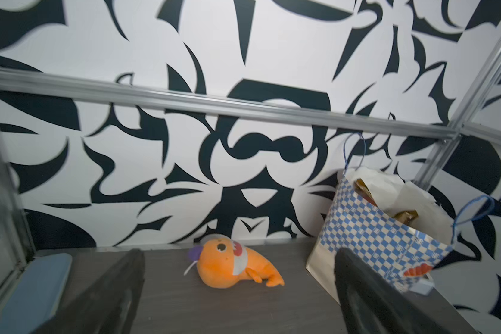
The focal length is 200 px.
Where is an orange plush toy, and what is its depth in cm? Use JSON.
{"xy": [228, 263], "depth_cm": 46.3}
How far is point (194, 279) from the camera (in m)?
0.510
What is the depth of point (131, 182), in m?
0.508
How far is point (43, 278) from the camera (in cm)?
42.0
